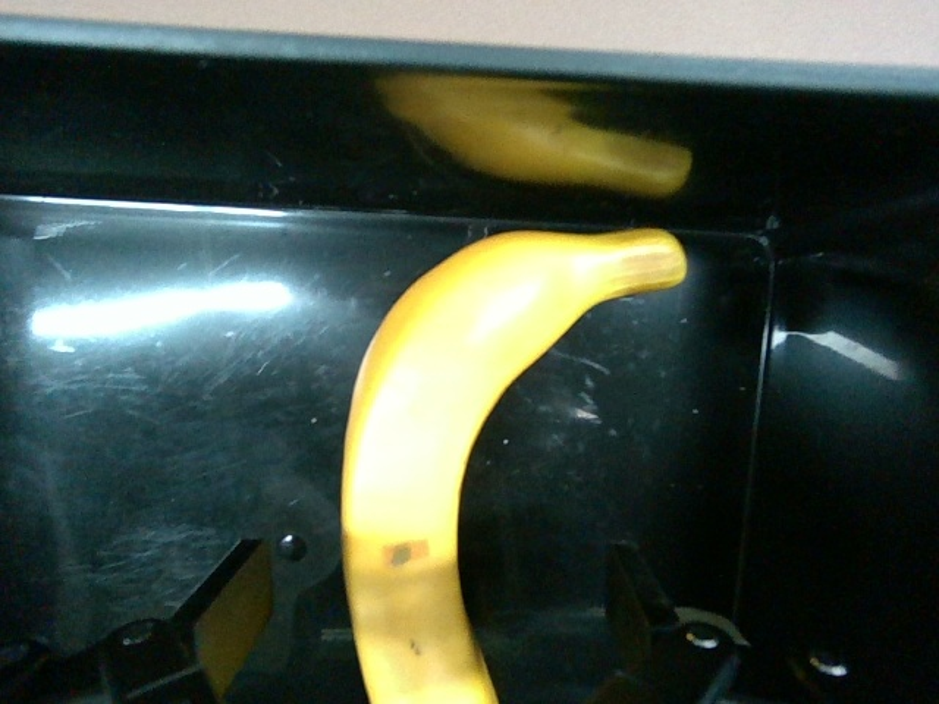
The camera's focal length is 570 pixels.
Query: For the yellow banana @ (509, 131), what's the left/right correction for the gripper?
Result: 17 millimetres to the right, more or less.
